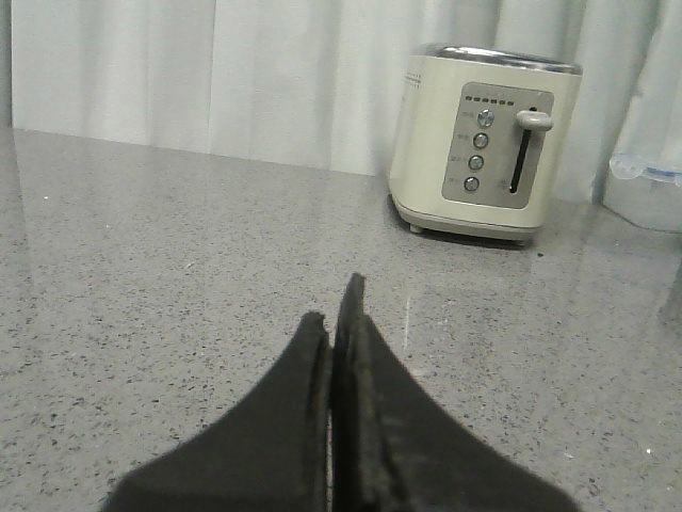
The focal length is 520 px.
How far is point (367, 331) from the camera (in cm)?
10.6
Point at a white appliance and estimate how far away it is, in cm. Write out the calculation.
Location: (484, 120)
Edge pixels: (466, 234), (498, 51)
Apparent size = √((498 - 466)² + (234 - 51)²) = 186 px
Real size ≈ 16.8 cm
Depth = focal length · real size / apparent size = 520 · 16.8 / 186 = 47.0 cm
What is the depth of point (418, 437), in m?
0.068
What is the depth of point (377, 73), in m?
0.725
